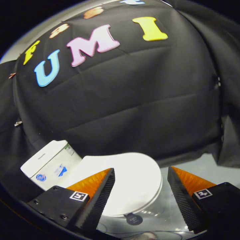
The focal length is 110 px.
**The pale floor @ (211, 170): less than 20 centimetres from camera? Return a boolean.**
false

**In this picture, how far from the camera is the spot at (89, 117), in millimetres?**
It's about 755 millimetres away.

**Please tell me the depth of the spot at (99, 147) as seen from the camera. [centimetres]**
83 centimetres from the camera.

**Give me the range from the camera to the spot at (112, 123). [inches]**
Its depth is about 29 inches.

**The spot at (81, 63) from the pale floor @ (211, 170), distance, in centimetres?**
I'd say 120 centimetres.

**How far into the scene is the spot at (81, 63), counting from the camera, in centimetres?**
Approximately 63 centimetres.

